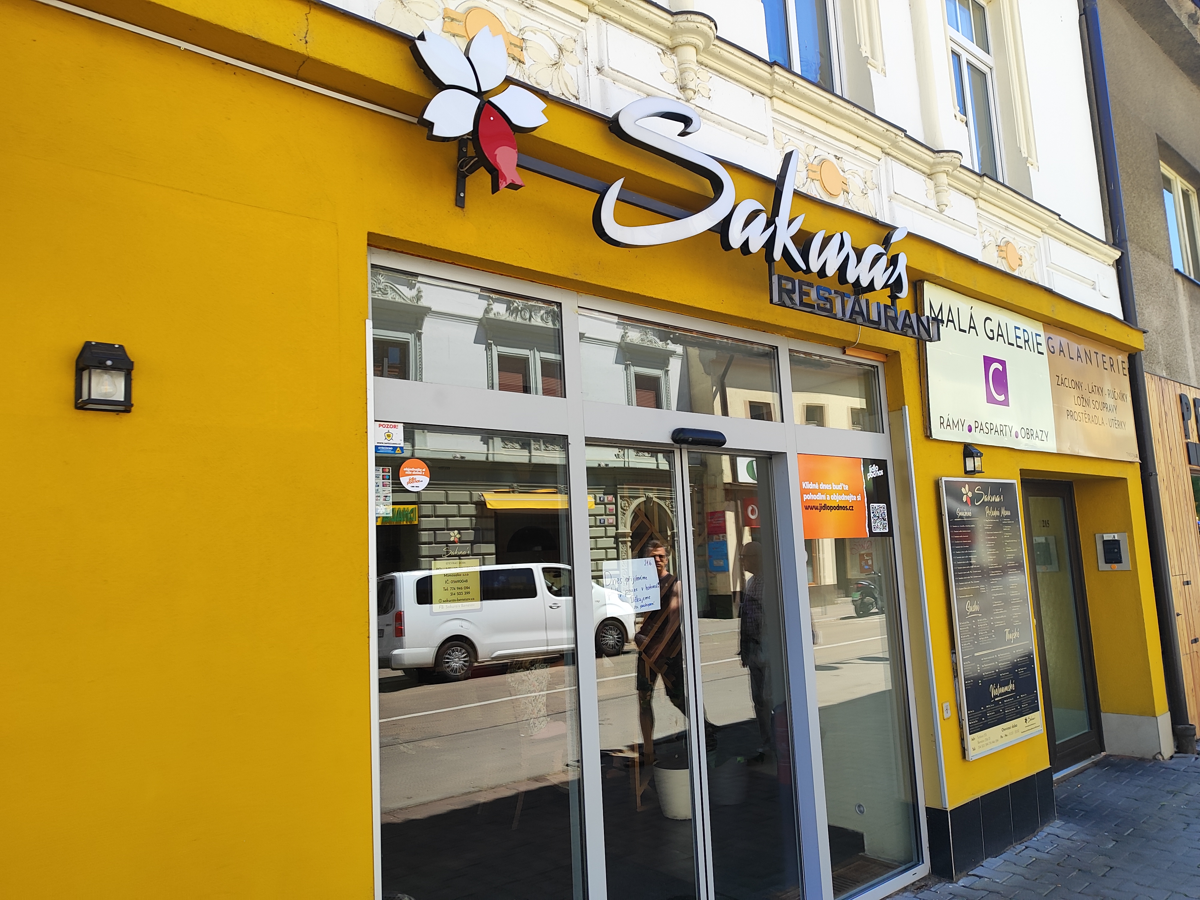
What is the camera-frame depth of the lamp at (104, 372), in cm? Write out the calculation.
Edge pixels: (104, 342), (104, 410)
Actual size across the view ≈ 16.3 cm
Size in pixels = 410 − 342 = 68 px
Focal length ≈ 830 px
Depth = focal length × actual size / size in pixels = 830 × 16.3 / 68 = 199.0 cm
